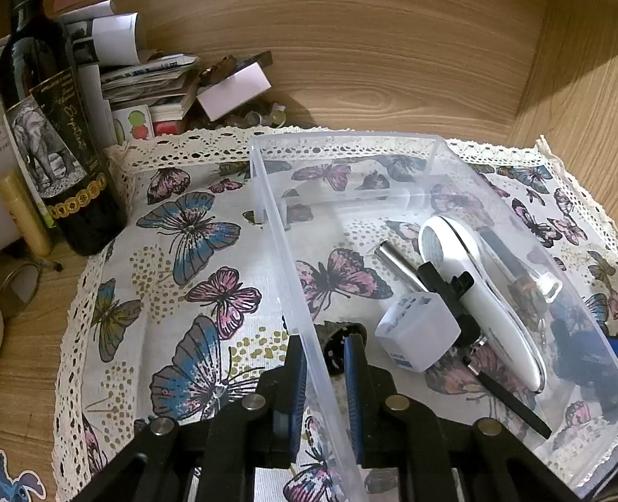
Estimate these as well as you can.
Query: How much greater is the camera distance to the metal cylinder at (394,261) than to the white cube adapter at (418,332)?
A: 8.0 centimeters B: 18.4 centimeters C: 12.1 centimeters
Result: A
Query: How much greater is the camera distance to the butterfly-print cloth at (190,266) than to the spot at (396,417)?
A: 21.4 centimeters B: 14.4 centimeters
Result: B
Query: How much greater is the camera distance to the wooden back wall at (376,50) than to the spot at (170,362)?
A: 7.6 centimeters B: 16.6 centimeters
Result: B
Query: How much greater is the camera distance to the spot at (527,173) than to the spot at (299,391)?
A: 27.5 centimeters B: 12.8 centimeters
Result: A
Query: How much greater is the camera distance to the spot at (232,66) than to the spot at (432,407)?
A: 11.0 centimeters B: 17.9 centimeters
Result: A
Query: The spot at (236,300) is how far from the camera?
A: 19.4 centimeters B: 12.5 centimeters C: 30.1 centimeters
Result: A
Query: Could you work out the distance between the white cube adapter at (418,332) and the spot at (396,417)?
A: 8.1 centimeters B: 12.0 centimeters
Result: A
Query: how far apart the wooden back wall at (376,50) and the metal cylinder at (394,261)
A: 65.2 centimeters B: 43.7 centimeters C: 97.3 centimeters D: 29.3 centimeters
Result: D
